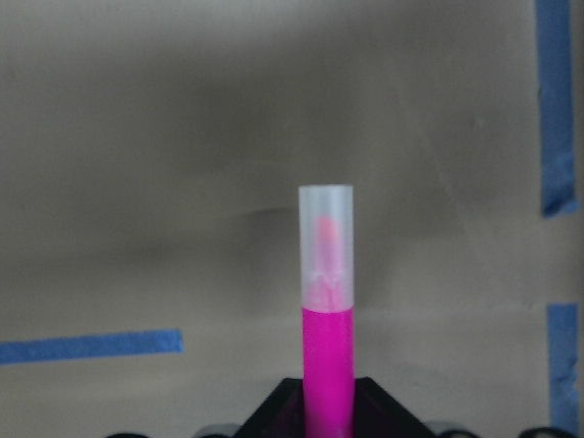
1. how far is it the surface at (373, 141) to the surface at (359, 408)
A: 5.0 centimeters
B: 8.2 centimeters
B
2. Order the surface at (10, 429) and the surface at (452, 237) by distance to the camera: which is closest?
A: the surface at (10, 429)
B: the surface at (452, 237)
B
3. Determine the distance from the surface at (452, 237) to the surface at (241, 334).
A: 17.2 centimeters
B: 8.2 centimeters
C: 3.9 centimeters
B
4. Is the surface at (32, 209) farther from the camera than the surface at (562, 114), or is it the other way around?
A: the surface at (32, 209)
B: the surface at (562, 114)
A
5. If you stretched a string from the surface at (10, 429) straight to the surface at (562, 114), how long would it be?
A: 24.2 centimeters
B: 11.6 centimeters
A
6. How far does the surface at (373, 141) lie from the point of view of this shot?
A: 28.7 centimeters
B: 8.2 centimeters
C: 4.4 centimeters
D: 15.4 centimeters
D
